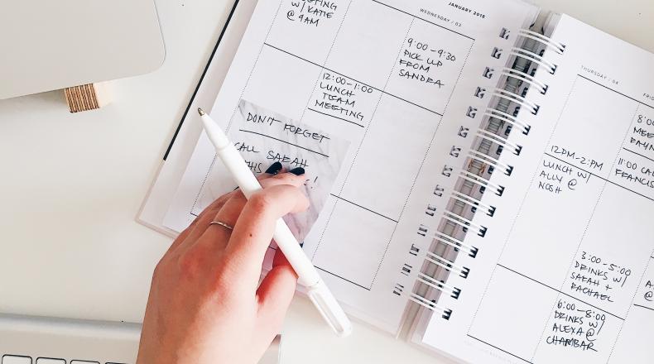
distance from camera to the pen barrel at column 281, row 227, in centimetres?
52.2 centimetres.
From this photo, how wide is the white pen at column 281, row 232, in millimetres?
10 millimetres.
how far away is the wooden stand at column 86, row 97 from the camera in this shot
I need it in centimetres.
56.4 centimetres.
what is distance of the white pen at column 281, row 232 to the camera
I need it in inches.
20.6 inches.
